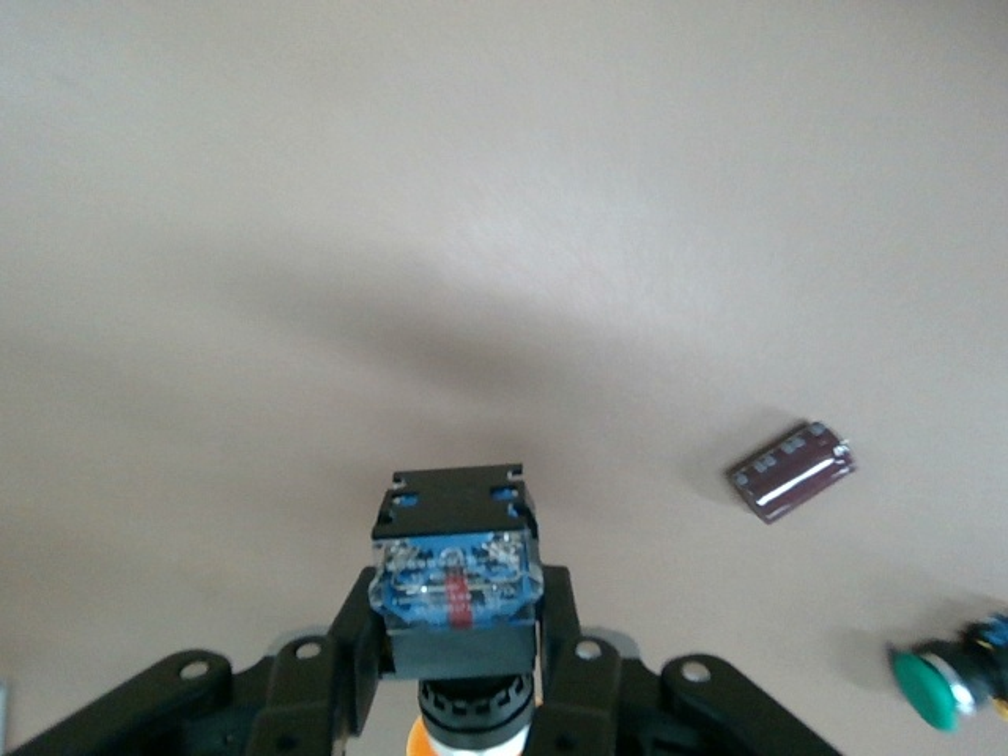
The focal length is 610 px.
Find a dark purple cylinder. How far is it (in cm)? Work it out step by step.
Pixel: (793, 470)
Edge pixels: (743, 500), (840, 437)
Size in the image = √((840 - 743)² + (500 - 437)²) = 116 px
Physical size ≈ 5.5 cm
Depth = focal length · physical size / size in the image = 610 · 5.5 / 116 = 28.9 cm
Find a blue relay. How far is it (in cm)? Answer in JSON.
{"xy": [455, 591], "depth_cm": 12.9}
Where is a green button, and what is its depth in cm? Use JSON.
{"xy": [937, 682], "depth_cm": 30.9}
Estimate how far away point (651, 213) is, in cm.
30.1
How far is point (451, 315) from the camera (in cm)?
31.0
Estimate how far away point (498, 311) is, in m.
0.309
